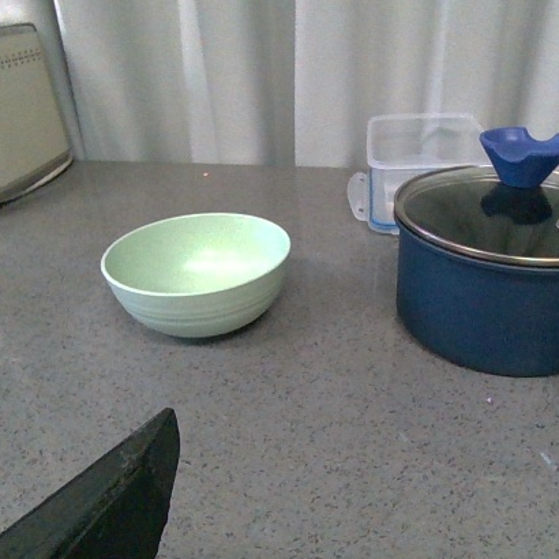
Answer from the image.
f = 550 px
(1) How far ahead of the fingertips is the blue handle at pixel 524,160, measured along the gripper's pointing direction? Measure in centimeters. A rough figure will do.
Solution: 26
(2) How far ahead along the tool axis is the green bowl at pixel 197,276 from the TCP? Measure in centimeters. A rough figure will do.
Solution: 32
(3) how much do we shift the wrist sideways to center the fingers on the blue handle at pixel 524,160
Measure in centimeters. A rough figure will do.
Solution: right 10
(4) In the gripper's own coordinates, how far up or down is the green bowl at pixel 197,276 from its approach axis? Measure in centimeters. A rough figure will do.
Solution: down 13
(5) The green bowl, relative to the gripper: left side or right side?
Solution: left
